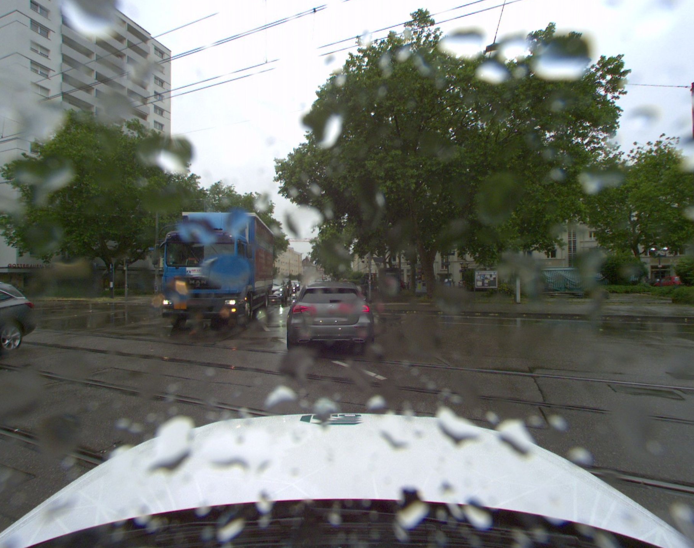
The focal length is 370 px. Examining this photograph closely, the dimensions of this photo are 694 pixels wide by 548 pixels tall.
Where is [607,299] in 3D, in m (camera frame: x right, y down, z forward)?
(16.51, 1.61, 24.92)

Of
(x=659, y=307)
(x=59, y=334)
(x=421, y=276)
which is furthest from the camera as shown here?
(x=421, y=276)

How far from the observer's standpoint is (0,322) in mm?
6956

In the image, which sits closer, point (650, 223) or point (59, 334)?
point (59, 334)

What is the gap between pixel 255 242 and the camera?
13.2 meters

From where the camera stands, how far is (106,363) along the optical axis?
6401 mm

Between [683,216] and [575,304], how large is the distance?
31.0 meters

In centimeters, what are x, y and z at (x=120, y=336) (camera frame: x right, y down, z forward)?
(-603, 162, 951)

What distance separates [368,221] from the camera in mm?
41384

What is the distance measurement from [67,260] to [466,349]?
49654mm

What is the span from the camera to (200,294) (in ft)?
35.1

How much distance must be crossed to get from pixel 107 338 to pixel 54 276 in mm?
54001

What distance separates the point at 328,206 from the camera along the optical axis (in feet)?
95.4

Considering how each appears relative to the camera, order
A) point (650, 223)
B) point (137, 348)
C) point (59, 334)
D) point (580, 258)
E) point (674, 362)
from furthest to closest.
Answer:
point (580, 258), point (650, 223), point (59, 334), point (137, 348), point (674, 362)

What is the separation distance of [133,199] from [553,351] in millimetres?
40701

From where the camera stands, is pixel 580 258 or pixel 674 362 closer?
pixel 674 362

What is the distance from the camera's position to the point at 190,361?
10357 mm

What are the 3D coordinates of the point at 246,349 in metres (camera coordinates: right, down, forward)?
(-2.14, 1.56, 7.76)

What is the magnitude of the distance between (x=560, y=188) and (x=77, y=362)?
25.9m

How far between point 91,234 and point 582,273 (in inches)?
2010

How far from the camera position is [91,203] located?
35.1 meters

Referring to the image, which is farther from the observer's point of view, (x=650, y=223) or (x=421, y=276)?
(x=650, y=223)

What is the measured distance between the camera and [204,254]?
1276cm
